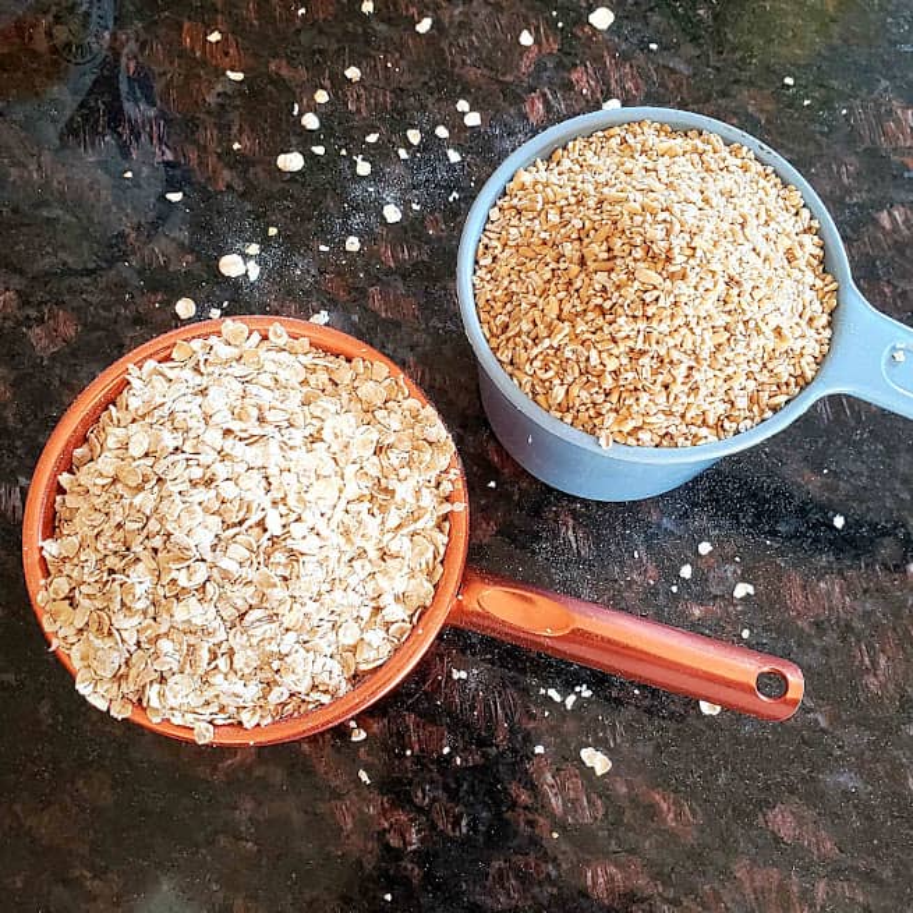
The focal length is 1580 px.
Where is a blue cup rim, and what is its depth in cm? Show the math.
Location: (675, 121)
Edges: (469, 213), (837, 358)
Size in the image = √((837 - 469)² + (358 - 213)²) = 396 px
Physical size ≈ 8.9 cm
Distance = focal length · physical size / size in the image = 1580 · 8.9 / 396 = 35.5 cm
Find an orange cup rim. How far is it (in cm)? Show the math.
Location: (89, 416)
Edges: (73, 407), (416, 662)
Size in the image = √((416 - 73)² + (662 - 407)²) = 427 px
Physical size ≈ 9.0 cm
Distance = focal length · physical size / size in the image = 1580 · 9.0 / 427 = 33.3 cm
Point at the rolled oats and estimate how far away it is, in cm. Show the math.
Location: (247, 530)
Edges: (80, 676), (406, 392)
Size in the image = √((406 - 80)² + (676 - 392)²) = 432 px
Physical size ≈ 8.9 cm
Distance = focal length · physical size / size in the image = 1580 · 8.9 / 432 = 32.6 cm
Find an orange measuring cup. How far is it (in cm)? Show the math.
Location: (452, 590)
Edges: (45, 456), (792, 712)
Size in the image = √((792 - 45)² + (712 - 456)²) = 790 px
Physical size ≈ 16.8 cm
Distance = focal length · physical size / size in the image = 1580 · 16.8 / 790 = 33.6 cm
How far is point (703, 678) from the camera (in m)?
0.34
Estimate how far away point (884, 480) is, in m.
0.39
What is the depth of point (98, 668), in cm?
32.3
